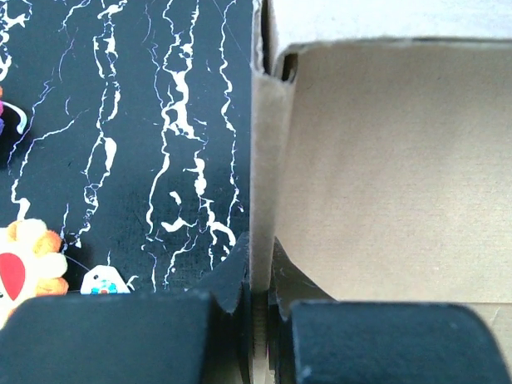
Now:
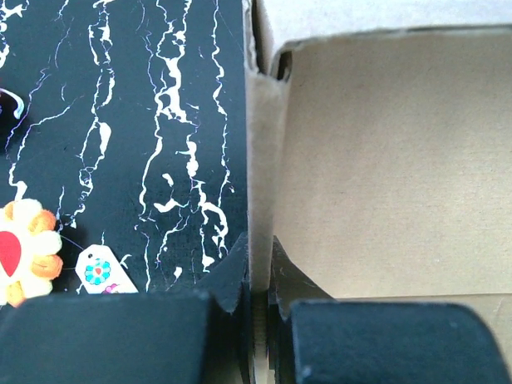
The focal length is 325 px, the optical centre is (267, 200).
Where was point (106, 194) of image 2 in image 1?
[112, 212]
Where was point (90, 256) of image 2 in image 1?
[95, 277]
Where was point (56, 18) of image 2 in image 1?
[60, 29]
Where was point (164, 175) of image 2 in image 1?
[171, 193]
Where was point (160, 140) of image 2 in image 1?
[167, 157]
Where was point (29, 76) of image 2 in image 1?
[32, 88]
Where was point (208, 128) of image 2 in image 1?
[216, 144]
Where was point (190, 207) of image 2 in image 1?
[199, 226]
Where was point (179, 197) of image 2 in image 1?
[187, 216]
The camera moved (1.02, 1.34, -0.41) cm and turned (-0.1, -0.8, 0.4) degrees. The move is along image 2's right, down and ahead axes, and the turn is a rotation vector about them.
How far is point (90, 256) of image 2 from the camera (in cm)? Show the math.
In image 1: (95, 277)
Lens distortion: small
With the camera's turn undone = (95, 277) rotated by (0.1, 0.8, -0.4) degrees = (101, 277)
Parallax in y = 277 - 256 = 21 px
Pixels from centre = 277 - 200 = 77 px
Depth = (focal length · move down - pixels from centre · move ahead) / parallax = (325 · 1.34 - 77 · (-0.41)) / 21 = (435.5 - (-31.57)) / 21 = 467.07 / 21 = 22.2 cm
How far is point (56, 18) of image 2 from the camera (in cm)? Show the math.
In image 1: (60, 29)
Lens distortion: small
With the camera's turn undone = (60, 29) rotated by (0.1, 0.8, -0.4) degrees = (65, 31)
Parallax in y = 31 - 18 = 13 px
Pixels from centre = 31 - 200 = -169 px
Depth = (focal length · move down - pixels from centre · move ahead) / parallax = (325 · 1.34 - (-169) · (-0.41)) / 13 = (435.5 - 69.29) / 13 = 366.21 / 13 = 28.2 cm
